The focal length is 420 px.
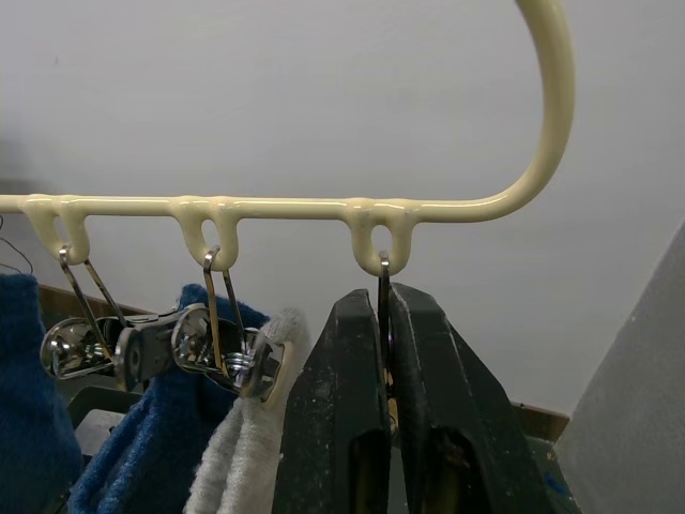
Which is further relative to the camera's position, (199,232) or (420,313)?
(199,232)

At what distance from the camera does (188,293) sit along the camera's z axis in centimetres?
13.0

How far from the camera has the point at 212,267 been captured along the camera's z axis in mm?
119

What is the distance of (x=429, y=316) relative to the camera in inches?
3.20

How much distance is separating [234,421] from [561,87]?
11.2 centimetres

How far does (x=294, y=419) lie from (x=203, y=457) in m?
0.063

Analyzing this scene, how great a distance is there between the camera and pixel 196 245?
11.8cm

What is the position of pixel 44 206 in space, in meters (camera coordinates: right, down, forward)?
(-0.084, -0.014, 0.116)

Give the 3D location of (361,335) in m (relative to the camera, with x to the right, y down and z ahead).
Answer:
(0.003, 0.015, 0.076)

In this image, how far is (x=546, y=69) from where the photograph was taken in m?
0.076

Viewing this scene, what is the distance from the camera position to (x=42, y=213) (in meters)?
0.118

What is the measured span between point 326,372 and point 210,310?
2.37 inches

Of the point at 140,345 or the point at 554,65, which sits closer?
the point at 554,65

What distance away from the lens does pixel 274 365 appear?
0.383 ft

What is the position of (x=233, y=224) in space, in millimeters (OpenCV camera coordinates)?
(-29, -8, 111)

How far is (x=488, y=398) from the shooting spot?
0.214ft

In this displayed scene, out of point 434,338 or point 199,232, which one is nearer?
point 434,338

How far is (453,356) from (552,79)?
53mm

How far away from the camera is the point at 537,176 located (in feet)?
0.285

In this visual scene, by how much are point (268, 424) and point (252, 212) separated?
0.194 feet

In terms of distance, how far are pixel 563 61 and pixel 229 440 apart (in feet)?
0.392
